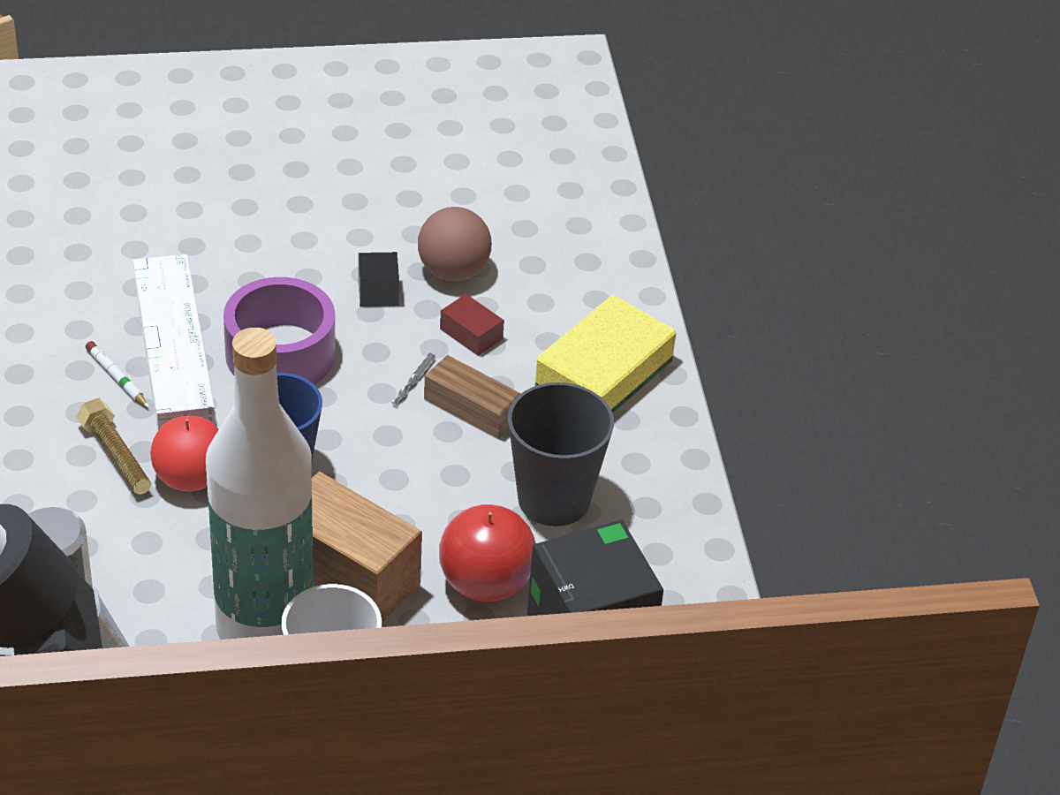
How far does the cup at [559, 433] lie from the point of view of this shot, in meters?
Answer:
I'd estimate 1.96 m.
What's the 3D distance the cup at [559, 433] to the bolt at [102, 426], in meters?
Answer:
approx 0.38 m
Depth to the spot at [601, 399], please. I need it in meters.
Answer:
1.93 m or so.
Is the bolt at [102, 426] nearer the camera than the spot at [930, 36], or is it the reverse?
Answer:
The nearer one is the bolt at [102, 426].
distance camera the ball at [454, 244]
I need it in meters.
Answer:
Roughly 2.11 m.
Estimate depth: the spot at [758, 97]. I need it in meters.
Answer:
3.69 m.
